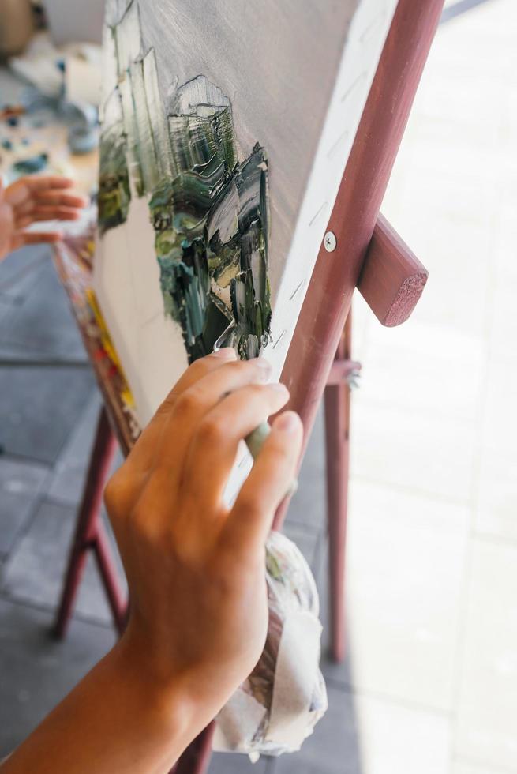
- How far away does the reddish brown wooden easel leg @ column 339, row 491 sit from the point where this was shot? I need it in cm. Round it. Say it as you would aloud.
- one hundred fifty-one centimetres
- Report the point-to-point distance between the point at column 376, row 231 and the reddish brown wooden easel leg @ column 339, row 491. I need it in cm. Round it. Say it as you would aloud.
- sixty-six centimetres
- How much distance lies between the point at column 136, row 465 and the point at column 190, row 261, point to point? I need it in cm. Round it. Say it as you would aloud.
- thirty-two centimetres
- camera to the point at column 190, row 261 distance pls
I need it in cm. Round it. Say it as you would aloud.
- one hundred twelve centimetres
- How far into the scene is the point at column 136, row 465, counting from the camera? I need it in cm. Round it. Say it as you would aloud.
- eighty-seven centimetres
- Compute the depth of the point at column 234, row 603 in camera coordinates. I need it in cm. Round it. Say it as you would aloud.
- eighty-one centimetres
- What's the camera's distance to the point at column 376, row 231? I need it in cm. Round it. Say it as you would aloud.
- ninety-two centimetres
